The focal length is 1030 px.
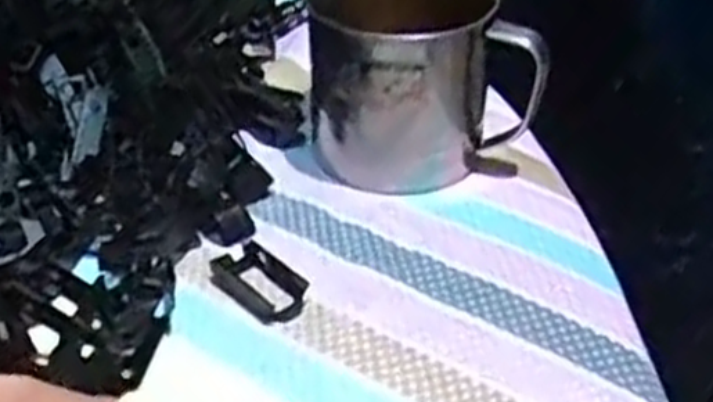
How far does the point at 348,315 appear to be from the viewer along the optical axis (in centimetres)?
43.5

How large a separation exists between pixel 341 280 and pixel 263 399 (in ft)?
0.235

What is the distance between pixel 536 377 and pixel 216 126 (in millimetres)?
214

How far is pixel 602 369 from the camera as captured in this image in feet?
1.342

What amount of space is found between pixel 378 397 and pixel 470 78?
183 millimetres

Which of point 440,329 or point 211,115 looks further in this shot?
point 211,115

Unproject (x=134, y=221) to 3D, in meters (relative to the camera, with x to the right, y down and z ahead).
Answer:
(-0.101, 0.009, 0.474)

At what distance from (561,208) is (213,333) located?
0.601 ft

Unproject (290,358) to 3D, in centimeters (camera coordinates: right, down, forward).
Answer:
(-2.7, 6.3, 41.6)

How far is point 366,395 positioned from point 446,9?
0.741 ft

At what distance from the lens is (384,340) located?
1.387ft

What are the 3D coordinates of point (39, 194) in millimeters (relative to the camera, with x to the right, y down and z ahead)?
(-144, -3, 472)

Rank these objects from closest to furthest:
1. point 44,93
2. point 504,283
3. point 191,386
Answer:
point 191,386
point 504,283
point 44,93

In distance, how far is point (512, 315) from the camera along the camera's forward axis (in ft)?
1.424

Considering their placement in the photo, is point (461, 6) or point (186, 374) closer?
point (186, 374)

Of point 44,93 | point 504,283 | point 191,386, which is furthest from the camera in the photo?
point 44,93

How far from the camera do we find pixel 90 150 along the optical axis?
0.490 meters

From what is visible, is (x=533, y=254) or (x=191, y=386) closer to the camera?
(x=191, y=386)

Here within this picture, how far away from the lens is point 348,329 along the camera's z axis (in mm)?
429

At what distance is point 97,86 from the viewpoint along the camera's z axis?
0.516 metres

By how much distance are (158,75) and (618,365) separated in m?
0.274

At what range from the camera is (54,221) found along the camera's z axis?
465 mm

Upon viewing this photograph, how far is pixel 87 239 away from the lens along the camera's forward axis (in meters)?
0.464
